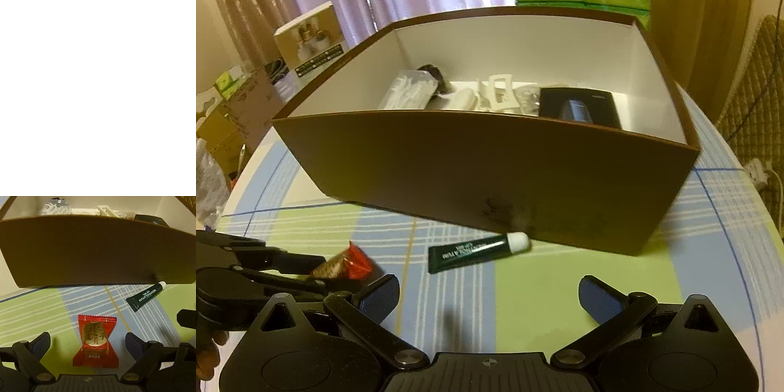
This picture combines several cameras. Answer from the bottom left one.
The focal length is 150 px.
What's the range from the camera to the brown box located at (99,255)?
Approx. 17.7 centimeters
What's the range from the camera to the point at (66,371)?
Approx. 16.2 centimeters
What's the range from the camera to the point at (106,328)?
Approx. 15.8 centimeters
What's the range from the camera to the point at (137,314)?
Approx. 22.0 centimeters
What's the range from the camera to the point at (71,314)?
Approx. 20.4 centimeters
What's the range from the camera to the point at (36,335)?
Approx. 17.9 centimeters
